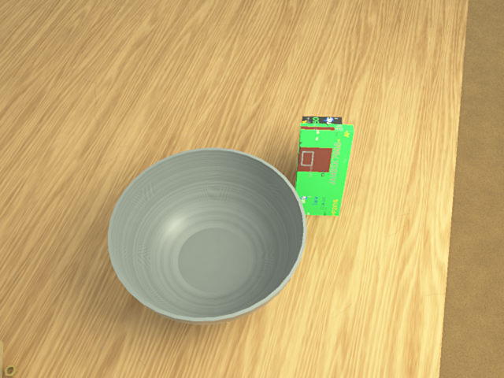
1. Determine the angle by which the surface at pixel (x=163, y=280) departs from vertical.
50 deg
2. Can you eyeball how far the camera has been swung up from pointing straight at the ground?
34 deg
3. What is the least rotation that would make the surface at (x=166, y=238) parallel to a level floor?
38 deg
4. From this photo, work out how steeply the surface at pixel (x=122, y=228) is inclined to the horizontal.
73 deg
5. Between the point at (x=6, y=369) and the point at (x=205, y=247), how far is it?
9 inches
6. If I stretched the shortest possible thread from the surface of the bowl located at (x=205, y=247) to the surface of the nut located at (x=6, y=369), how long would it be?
5 inches
